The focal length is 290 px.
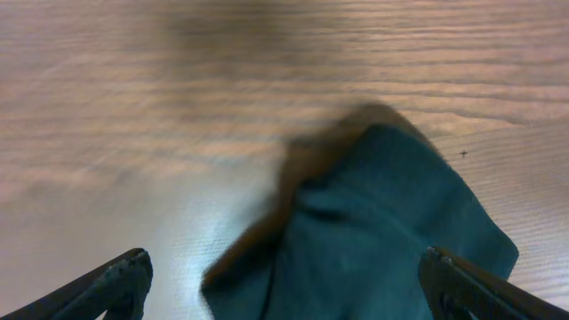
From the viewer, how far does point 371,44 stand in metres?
0.235

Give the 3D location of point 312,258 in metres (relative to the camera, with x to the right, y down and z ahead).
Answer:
(0.017, 0.065, 0.192)

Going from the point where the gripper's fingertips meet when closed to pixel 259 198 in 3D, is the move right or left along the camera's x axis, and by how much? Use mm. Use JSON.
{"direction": "left", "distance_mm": 21}

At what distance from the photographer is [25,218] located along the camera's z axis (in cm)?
20.9

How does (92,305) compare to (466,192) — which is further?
(466,192)

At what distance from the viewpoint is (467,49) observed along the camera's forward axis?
9.70 inches

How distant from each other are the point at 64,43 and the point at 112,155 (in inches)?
3.39

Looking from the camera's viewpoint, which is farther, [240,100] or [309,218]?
[240,100]

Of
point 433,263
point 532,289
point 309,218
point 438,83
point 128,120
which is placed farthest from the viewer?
point 532,289

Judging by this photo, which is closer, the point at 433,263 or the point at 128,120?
the point at 433,263

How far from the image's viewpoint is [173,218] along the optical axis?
0.223m

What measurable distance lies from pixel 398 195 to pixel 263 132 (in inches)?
4.31

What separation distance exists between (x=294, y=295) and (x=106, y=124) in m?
0.184

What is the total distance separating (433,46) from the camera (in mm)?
242

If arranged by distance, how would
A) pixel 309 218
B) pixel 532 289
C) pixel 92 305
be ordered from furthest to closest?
1. pixel 532 289
2. pixel 309 218
3. pixel 92 305

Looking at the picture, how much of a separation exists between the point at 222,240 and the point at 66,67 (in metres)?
0.172

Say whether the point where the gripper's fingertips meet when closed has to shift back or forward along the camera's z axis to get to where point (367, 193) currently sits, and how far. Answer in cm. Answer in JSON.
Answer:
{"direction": "forward", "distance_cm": 9.8}

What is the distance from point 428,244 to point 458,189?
0.045 m

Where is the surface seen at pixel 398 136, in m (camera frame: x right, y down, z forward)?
(0.080, -0.017, 0.208)

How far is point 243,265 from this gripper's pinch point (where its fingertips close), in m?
0.147

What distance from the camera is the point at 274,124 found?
0.229m

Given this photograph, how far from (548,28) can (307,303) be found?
31.3 cm

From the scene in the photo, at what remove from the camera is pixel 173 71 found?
0.709 feet

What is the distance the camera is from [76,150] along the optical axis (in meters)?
0.211

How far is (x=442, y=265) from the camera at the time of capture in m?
0.083

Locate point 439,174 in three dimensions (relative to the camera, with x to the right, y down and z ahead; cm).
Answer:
(10.9, 1.0, 20.5)

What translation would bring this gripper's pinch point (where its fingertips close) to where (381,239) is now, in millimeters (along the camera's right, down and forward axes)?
(65, 19, 98)
